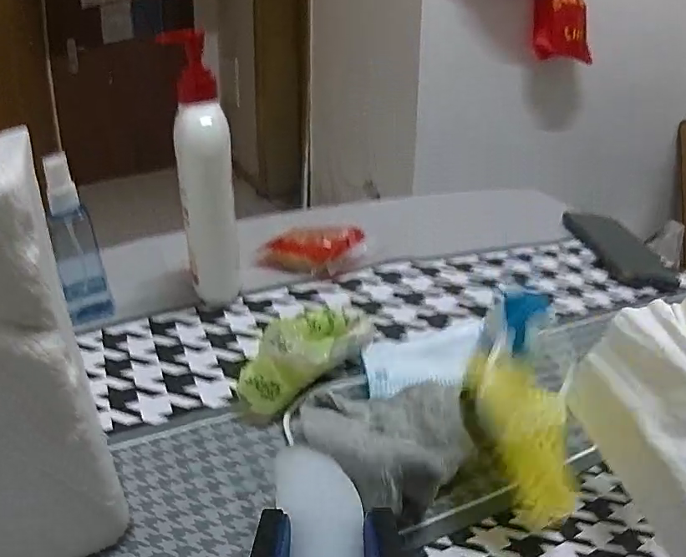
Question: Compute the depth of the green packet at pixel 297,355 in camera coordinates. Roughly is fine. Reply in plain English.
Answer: The range from the camera to the green packet at pixel 297,355 is 26 centimeters.

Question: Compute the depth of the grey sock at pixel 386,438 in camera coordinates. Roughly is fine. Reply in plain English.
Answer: The range from the camera to the grey sock at pixel 386,438 is 21 centimeters.

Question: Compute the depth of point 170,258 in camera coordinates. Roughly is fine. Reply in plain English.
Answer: The range from the camera to point 170,258 is 45 centimeters.

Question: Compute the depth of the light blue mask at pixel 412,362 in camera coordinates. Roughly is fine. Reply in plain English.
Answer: The range from the camera to the light blue mask at pixel 412,362 is 29 centimeters.

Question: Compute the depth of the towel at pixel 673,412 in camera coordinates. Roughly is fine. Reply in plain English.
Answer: The range from the camera to the towel at pixel 673,412 is 17 centimeters.

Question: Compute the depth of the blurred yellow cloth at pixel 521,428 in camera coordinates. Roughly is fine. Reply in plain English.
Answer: The range from the camera to the blurred yellow cloth at pixel 521,428 is 20 centimeters.

